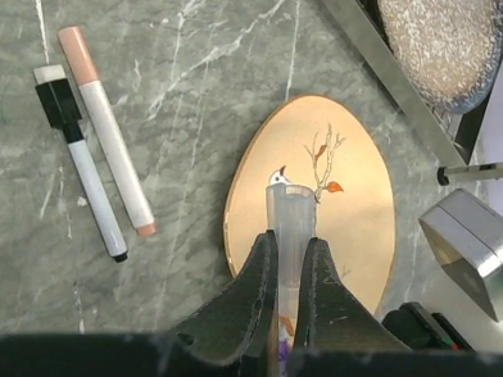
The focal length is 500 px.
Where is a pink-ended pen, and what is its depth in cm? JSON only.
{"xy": [71, 39], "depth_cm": 27.0}
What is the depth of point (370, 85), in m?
0.506
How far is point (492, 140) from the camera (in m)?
0.771
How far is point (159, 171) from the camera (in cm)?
31.5
